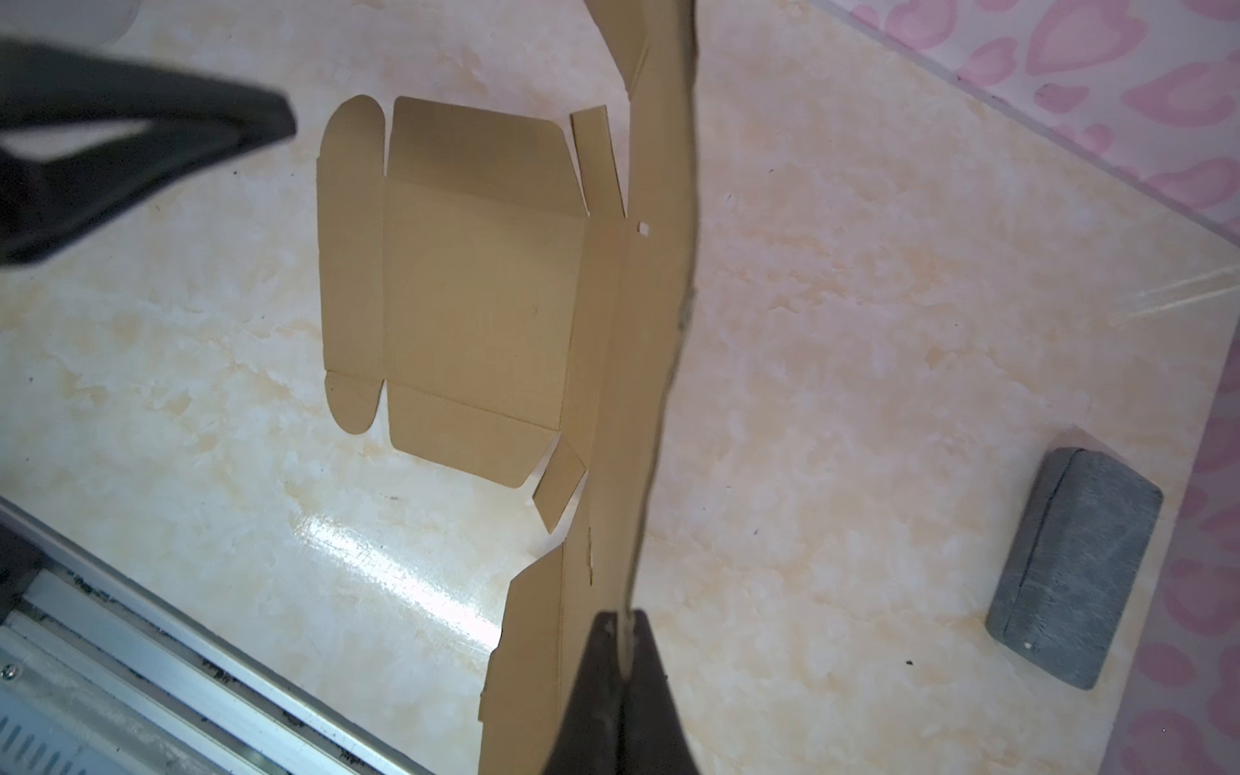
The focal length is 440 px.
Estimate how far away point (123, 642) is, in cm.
31.5
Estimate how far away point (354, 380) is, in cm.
33.5
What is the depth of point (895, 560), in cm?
35.3
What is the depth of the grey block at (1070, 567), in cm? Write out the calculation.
Real span ≈ 16.0 cm
Edge pixels: (1036, 664), (1111, 457)
Apparent span = sqrt((1111 - 1036)^2 + (664 - 457)^2) = 220 px
Depth = focal length * real span / apparent span = 440 * 16.0 / 220 = 32.0 cm
